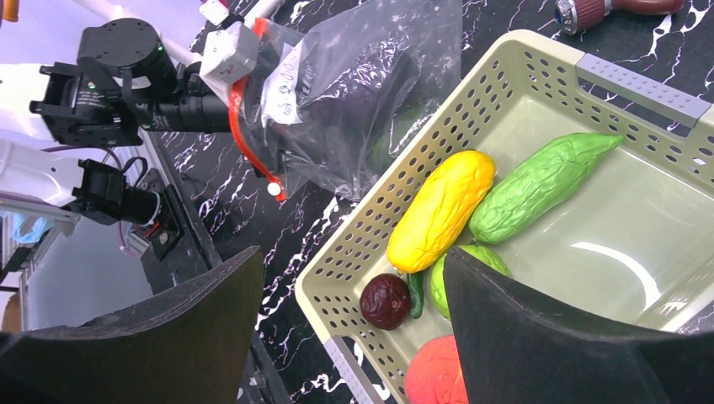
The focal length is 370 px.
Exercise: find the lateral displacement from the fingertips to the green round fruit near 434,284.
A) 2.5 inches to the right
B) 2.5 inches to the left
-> A
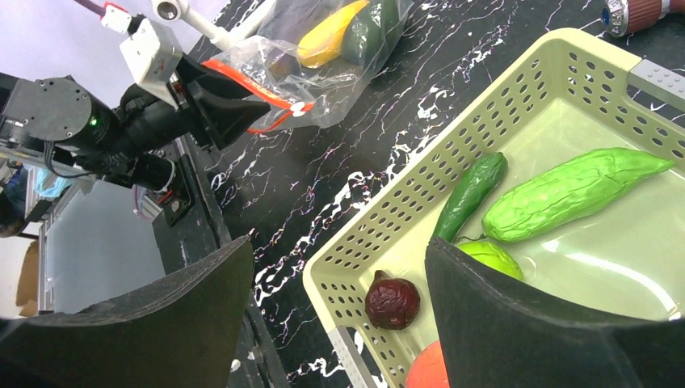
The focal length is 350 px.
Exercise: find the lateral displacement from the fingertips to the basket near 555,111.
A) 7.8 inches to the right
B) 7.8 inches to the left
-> A
